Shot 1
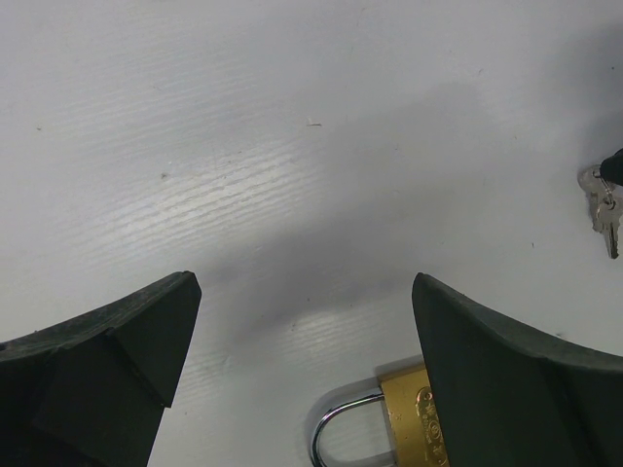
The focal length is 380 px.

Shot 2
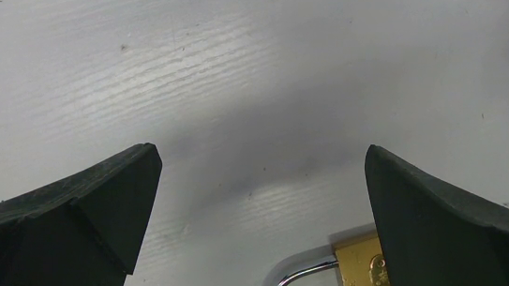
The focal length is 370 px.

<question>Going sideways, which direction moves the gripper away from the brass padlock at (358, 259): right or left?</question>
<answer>left</answer>
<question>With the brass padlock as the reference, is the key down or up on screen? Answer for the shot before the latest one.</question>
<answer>up</answer>
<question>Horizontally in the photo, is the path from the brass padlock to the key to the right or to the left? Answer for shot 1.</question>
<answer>right</answer>
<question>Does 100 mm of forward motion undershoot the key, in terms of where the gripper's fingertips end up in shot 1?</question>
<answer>No.</answer>
